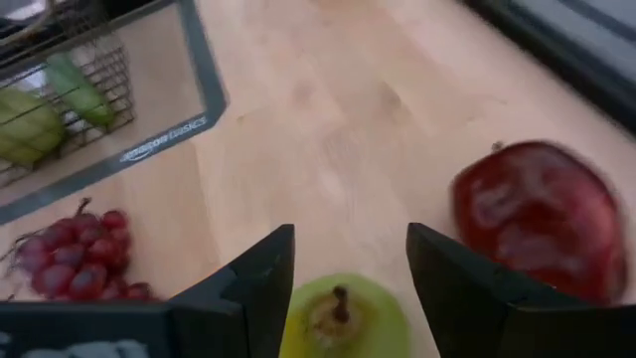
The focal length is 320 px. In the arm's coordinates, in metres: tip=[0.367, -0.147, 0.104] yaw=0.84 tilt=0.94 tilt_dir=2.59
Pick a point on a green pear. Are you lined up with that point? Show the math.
Green pear: at (342, 317)
Where the gripper would land, going straight down: (378, 301)
Gap right in the picture ≈ -0.022 m
Gap up in the picture ≈ -0.009 m
Picture right, in the arm's axes = (cos(yaw), sin(yaw)) = (cos(0.84), sin(0.84)) = (0.667, 0.745)
Picture up, in the arm's axes = (-sin(yaw), cos(yaw)) = (-0.745, 0.667)
Move = gap right * picture right + gap up * picture up = -0.022 * (0.667, 0.745) + (-0.009) * (-0.745, 0.667) = (-0.008, -0.022) m
Goal = tip + move = (0.367, -0.147) + (-0.008, -0.022) = (0.359, -0.169) m
Distance to move = sqrt((-0.008)^2 + (-0.022)^2) = 0.023 m
Lined up (within 0.02 m)? 0.023 >= 0.02, so no
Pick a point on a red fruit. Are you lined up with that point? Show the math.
Red fruit: at (533, 219)
Where the gripper would land, going straight down: (378, 301)
Gap right in the picture ≈ 0.075 m
Gap up in the picture ≈ 0.018 m
Picture right, in the arm's axes = (cos(yaw), sin(yaw)) = (cos(0.84), sin(0.84)) = (0.667, 0.745)
Picture up, in the arm's axes = (-sin(yaw), cos(yaw)) = (-0.745, 0.667)
Move = gap right * picture right + gap up * picture up = 0.075 * (0.667, 0.745) + 0.018 * (-0.745, 0.667) = (0.037, 0.068) m
Goal = tip + move = (0.367, -0.147) + (0.037, 0.068) = (0.404, -0.079) m
Distance to move = sqrt(0.037^2 + 0.068^2) = 0.077 m
Lined up (within 0.02 m)? 0.077 >= 0.02, so no
